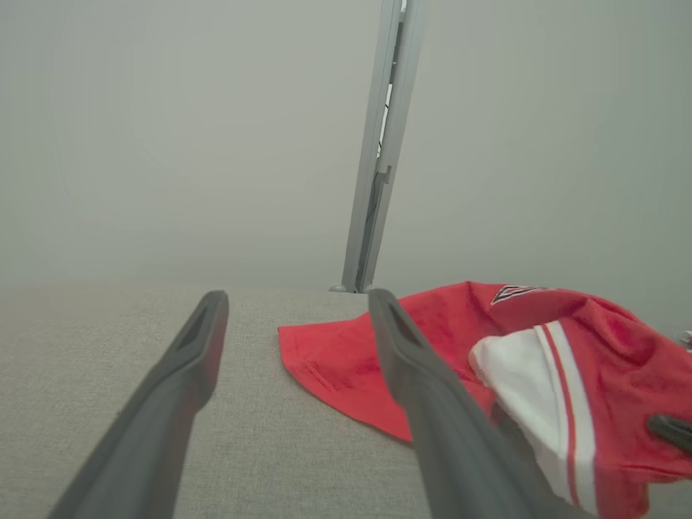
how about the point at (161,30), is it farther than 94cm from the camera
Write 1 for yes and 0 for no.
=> 0
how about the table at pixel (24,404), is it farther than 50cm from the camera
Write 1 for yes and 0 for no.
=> 0
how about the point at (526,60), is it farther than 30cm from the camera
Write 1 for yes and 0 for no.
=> 1
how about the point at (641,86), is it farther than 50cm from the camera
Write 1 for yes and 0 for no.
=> 1
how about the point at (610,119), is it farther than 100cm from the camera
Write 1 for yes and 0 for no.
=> 0
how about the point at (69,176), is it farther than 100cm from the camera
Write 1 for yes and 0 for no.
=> 0
